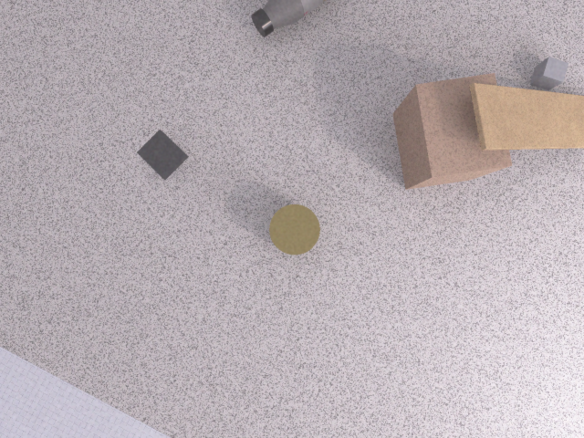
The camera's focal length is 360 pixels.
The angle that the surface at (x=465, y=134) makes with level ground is 0°.
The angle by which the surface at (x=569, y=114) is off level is 28°.
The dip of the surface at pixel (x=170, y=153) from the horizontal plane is 10°.
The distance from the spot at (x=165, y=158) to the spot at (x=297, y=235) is 19.8 cm.
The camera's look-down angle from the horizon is 86°.
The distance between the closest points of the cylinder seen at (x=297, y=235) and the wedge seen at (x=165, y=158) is 13.8 cm.
